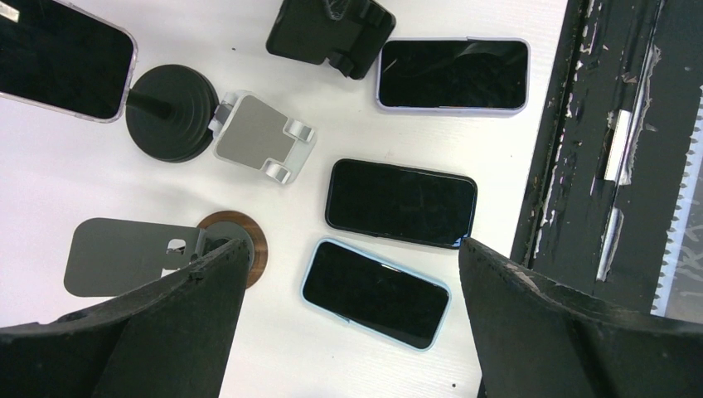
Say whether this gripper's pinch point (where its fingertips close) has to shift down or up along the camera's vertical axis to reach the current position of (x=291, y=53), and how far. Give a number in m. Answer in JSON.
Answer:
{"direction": "up", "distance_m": 0.144}

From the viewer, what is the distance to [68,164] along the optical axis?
0.440m

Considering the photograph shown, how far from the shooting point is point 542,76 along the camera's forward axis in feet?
1.175

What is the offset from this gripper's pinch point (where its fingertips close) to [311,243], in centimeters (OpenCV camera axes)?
(-4.8, 2.9, 24.4)

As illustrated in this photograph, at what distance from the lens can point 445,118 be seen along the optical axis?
372mm

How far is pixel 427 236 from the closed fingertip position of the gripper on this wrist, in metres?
0.229

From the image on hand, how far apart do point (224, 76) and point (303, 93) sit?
0.321 feet

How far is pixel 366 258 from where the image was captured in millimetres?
373

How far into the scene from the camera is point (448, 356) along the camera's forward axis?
37.2 centimetres

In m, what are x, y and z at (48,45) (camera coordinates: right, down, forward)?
(-0.212, -0.106, 0.244)

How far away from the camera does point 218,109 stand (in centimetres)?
38.2

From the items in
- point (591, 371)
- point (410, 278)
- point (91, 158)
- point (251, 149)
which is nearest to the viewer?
point (591, 371)

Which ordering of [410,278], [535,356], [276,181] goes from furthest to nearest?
[276,181] → [410,278] → [535,356]

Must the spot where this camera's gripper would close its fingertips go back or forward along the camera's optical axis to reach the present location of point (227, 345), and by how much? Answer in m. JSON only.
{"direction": "back", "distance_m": 0.027}

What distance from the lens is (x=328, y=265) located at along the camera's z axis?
379 mm

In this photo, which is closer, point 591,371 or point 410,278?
point 591,371

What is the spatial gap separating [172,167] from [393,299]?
11.64 inches

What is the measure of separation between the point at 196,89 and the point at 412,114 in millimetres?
241

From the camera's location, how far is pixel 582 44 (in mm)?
352

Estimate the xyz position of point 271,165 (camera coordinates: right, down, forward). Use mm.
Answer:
(-89, -36, 374)

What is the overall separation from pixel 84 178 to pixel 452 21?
1.536 ft

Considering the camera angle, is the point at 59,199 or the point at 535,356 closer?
the point at 535,356

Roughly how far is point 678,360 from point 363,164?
335 millimetres

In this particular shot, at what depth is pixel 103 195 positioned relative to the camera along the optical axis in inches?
17.04

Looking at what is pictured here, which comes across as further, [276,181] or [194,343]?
[276,181]

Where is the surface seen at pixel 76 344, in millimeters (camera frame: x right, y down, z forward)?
(-45, 23, 57)

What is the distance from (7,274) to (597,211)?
2.281ft
